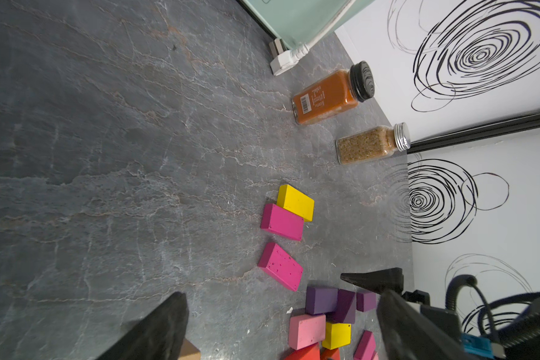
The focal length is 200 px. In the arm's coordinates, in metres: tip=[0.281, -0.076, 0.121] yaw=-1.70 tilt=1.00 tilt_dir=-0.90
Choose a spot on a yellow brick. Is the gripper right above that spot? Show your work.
Yellow brick: at (294, 200)
Going straight down, the gripper lands at: (181, 266)
Gap right in the picture: about 0.131 m
Gap up in the picture: about 0.060 m
Picture right, in the arm's axes = (cos(yaw), sin(yaw)) = (cos(-1.70), sin(-1.70)) = (-0.129, -0.992)
Picture up, in the arm's axes = (-sin(yaw), cos(yaw)) = (0.992, -0.129)
Move = gap right * picture right + gap up * picture up = 0.131 * (-0.129, -0.992) + 0.060 * (0.992, -0.129) = (0.043, -0.138) m
New position = tip + move = (0.281, -0.076) + (0.043, -0.138) = (0.324, -0.214) m
Distance to move = sqrt(0.043^2 + (-0.138)^2) = 0.145 m
Lined up (within 0.02 m)? 0.145 >= 0.02, so no
